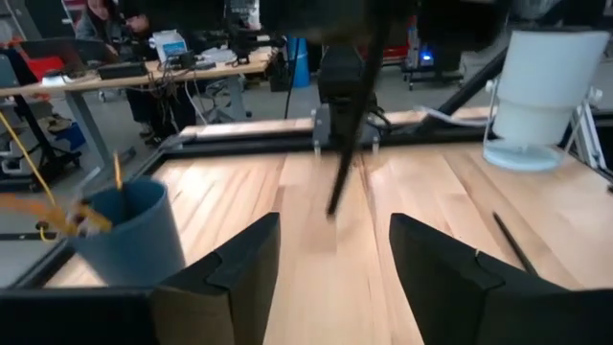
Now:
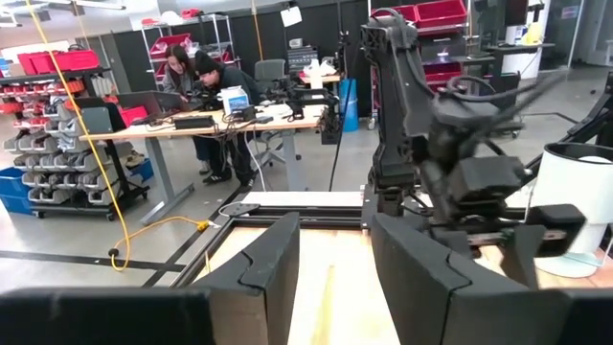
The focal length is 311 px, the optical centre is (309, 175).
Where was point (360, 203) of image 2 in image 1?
[311, 126]
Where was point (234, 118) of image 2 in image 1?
[170, 65]
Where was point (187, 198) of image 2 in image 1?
[128, 163]
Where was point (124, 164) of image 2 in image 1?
[46, 128]
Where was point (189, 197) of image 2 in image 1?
[130, 162]
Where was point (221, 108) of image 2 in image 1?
[156, 58]
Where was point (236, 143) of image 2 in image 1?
[176, 96]
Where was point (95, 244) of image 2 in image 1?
[17, 219]
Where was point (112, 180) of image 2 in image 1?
[30, 146]
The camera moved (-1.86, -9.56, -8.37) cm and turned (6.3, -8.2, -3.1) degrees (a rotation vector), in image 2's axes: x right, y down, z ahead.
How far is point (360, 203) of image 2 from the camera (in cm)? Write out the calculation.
Same point in image 1: (311, 126)
Lens distortion: small
With the camera's turn undone = (311, 126) rotated by (-6.3, 8.2, 3.1) degrees = (357, 162)
Disparity in y = 162 - 203 = -41 px
Pixels from centre = 162 - 175 = -13 px
Depth = (focal length * move down - pixels from centre * move ahead) / disparity = (311 * (-9.56) - (-13) * (-8.37)) / (-41) = (-2973.16 - 108.81) / (-41) = -3081.97 / (-41) = 75.2 cm
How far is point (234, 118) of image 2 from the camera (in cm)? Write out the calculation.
Same point in image 1: (170, 65)
Lens distortion: small
With the camera's turn undone = (170, 65) rotated by (-6.3, 8.2, 3.1) degrees = (229, 101)
Disparity in y = 101 - 118 = -17 px
Pixels from centre = 101 - 175 = -74 px
Depth = (focal length * move down - pixels from centre * move ahead) / disparity = (311 * (-9.56) - (-74) * (-8.37)) / (-17) = (-2973.16 - 619.38) / (-17) = -3592.54 / (-17) = 211.3 cm
